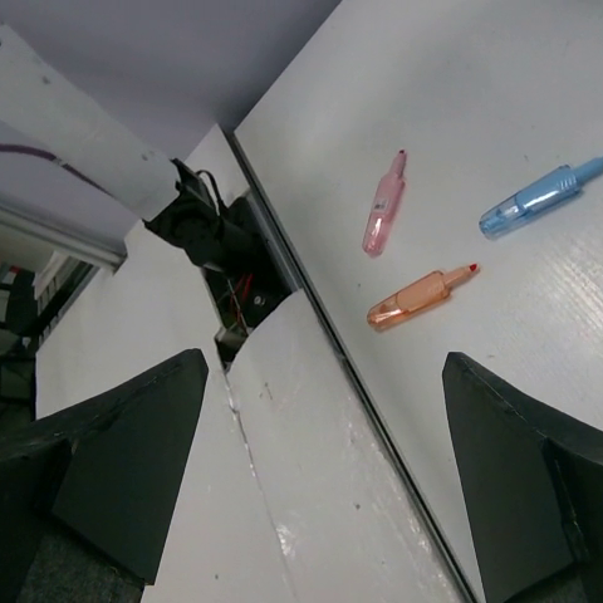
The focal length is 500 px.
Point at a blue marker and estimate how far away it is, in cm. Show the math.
Pixel: (540, 197)
Edge pixels: (540, 179), (556, 206)
Size in pixels = sqrt((556 - 540)^2 + (206 - 179)^2) = 31 px
Actual size: about 2.6 cm
Depth = focal length * actual size / size in pixels = 500 * 2.6 / 31 = 41.9 cm
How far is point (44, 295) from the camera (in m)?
1.05
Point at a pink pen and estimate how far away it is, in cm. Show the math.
Pixel: (390, 187)
Edge pixels: (370, 255), (402, 149)
Size in pixels = sqrt((402 - 370)^2 + (255 - 149)^2) = 111 px
Actual size: about 11.9 cm
Depth = focal length * actual size / size in pixels = 500 * 11.9 / 111 = 53.6 cm
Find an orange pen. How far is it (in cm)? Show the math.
Pixel: (429, 292)
Edge pixels: (371, 324), (477, 264)
Size in pixels = sqrt((477 - 371)^2 + (324 - 264)^2) = 122 px
Actual size: about 11.1 cm
Depth = focal length * actual size / size in pixels = 500 * 11.1 / 122 = 45.5 cm
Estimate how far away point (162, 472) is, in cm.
11.6
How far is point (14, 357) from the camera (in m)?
2.45
